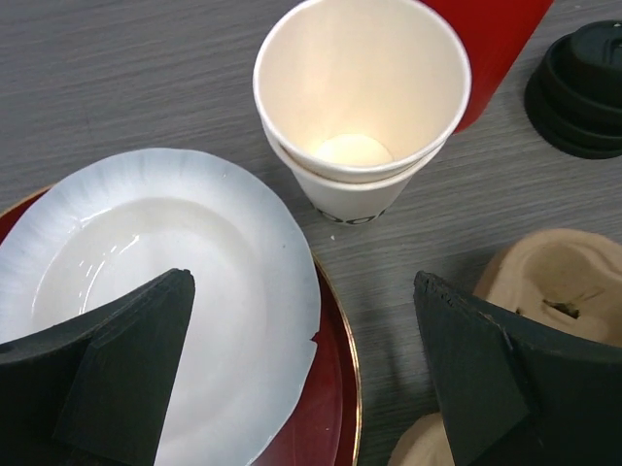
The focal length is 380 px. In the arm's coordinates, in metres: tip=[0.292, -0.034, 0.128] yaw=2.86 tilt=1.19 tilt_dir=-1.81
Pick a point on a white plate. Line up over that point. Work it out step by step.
White plate: at (141, 214)
Where the gripper would land: (314, 303)
Error right in the picture ≈ -0.115 m
Error up in the picture ≈ 0.060 m
Picture right, in the arm's axes = (cos(yaw), sin(yaw)) = (cos(2.86), sin(2.86)) = (-0.961, 0.278)
Picture up, in the arm's axes = (-sin(yaw), cos(yaw)) = (-0.278, -0.961)
Move = error right × picture right + error up × picture up = -0.115 × (-0.961, 0.278) + 0.060 × (-0.278, -0.961) = (0.094, -0.090) m
Target = tip + move = (0.292, -0.034) + (0.094, -0.090) = (0.386, -0.124) m
Length of the move = √(0.094² + (-0.090)²) = 0.130 m
Lined up already (within 0.02 m)? 0.130 ≥ 0.02, so no
